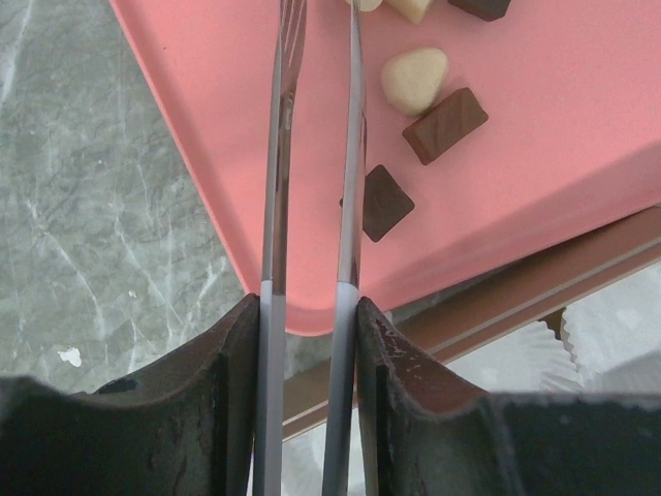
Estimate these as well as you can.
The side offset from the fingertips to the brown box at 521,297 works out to 90 millimeters to the right.
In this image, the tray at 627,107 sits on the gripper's right.
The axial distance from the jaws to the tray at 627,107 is 112 millimeters.
